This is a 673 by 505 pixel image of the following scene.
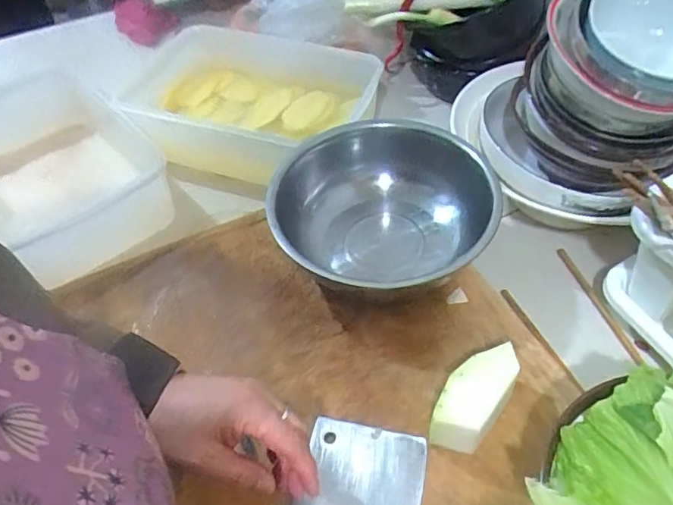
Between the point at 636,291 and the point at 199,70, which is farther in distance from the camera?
the point at 199,70

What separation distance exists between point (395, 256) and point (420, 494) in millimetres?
271

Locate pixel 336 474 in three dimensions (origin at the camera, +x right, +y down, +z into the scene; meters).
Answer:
(0.000, 0.188, 0.477)

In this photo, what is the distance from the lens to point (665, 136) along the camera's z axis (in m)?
0.557

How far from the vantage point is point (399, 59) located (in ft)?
2.976

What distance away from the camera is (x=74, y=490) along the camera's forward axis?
202mm

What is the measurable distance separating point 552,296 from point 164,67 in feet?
2.419

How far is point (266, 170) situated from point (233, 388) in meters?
0.374

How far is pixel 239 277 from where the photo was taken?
0.612 metres

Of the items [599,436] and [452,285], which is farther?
[452,285]

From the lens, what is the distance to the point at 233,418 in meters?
0.372

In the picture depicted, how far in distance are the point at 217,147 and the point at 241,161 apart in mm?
36

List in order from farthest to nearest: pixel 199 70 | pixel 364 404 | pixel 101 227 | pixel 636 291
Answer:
pixel 199 70 → pixel 101 227 → pixel 636 291 → pixel 364 404

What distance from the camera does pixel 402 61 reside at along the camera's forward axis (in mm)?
907

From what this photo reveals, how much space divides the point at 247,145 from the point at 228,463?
0.419 metres

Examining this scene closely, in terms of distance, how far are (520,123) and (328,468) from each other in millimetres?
455

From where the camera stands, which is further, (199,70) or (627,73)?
(199,70)

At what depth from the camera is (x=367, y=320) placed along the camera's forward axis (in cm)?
56.4

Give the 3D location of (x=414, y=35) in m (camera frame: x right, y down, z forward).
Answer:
(0.118, -0.328, 0.848)

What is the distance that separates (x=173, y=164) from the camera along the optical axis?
77.9 centimetres

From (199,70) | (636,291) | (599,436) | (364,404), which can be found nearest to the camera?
(599,436)

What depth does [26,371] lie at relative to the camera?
0.214 m

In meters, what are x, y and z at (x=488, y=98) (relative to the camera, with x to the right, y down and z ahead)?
(0.201, -0.204, 0.736)
